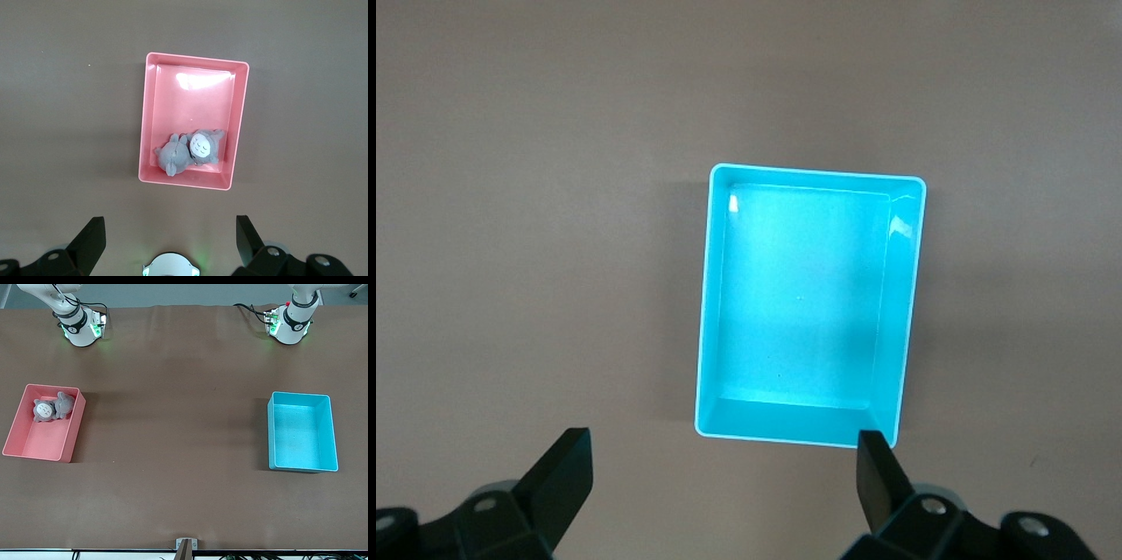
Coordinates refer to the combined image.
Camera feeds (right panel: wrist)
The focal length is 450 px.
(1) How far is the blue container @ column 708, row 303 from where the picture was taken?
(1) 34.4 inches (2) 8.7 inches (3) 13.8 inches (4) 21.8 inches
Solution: 4
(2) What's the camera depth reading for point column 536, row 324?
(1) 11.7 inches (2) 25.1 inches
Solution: 2
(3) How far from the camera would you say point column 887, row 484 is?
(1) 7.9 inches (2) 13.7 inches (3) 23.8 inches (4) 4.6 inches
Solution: 4
